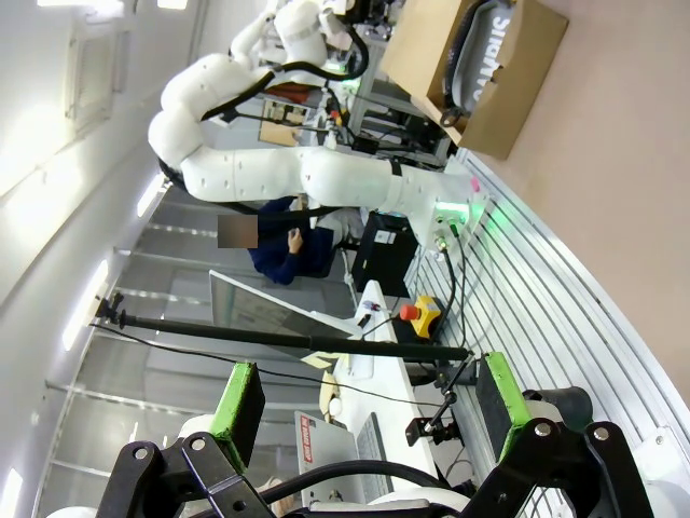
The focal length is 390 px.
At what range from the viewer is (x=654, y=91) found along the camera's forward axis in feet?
0.920

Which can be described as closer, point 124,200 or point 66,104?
point 66,104

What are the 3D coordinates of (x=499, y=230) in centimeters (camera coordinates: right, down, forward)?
(32.2, -7.6, 77.3)

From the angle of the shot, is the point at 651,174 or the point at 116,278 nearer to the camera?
the point at 651,174

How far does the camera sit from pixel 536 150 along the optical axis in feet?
1.562

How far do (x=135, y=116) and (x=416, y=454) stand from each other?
12.481 feet

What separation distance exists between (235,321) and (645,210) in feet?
2.972

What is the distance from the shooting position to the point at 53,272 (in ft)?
7.302

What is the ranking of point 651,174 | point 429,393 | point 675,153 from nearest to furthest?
point 675,153 < point 651,174 < point 429,393

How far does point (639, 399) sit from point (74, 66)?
117.62 inches

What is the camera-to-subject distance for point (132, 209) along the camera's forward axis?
375.4cm

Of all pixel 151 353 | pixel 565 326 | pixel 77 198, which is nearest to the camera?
pixel 565 326

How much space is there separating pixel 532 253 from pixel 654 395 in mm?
355

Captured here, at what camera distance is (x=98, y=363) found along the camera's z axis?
262.5cm

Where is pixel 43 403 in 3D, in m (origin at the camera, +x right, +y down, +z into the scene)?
(-2.149, 0.971, 2.102)

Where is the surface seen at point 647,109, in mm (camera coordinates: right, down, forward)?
(310, -161, 294)

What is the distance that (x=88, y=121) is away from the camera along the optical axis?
7.657ft

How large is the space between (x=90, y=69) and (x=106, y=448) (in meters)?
2.632

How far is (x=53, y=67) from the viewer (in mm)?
1651

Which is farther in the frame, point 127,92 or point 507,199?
point 127,92

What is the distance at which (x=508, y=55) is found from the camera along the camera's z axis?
433mm

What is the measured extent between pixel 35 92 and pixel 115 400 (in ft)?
7.114

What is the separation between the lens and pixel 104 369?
8.522 feet
